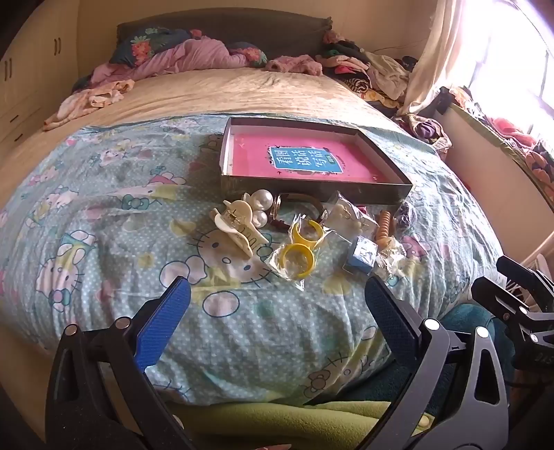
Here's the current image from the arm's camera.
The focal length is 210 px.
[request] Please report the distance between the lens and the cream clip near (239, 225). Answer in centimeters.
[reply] 22.0 cm.
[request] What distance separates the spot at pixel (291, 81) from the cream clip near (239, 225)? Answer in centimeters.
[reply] 110.0 cm.
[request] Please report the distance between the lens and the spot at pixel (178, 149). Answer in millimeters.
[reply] 344 mm.
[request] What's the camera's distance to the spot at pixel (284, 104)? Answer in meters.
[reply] 0.638 m.
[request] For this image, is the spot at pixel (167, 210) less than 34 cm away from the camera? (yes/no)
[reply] Yes.
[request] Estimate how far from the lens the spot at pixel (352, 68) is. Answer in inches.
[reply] 52.2 in.
